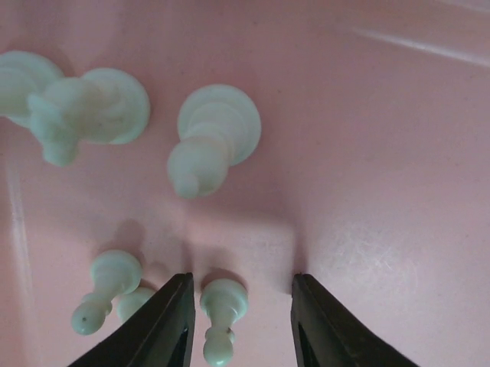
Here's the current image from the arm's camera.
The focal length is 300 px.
Relative to the gripper, the small white pawn at (116, 271) is on the left.
